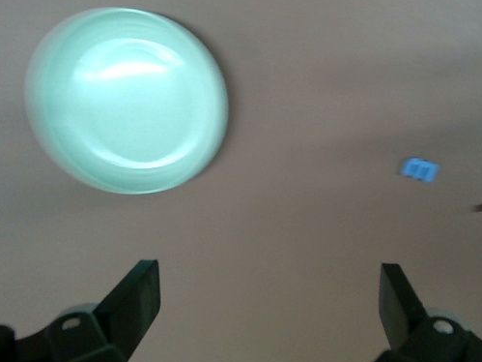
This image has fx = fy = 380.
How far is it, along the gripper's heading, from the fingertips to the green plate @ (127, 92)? Looks like 260 millimeters.
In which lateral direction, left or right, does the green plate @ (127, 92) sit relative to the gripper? From what I can see, left.
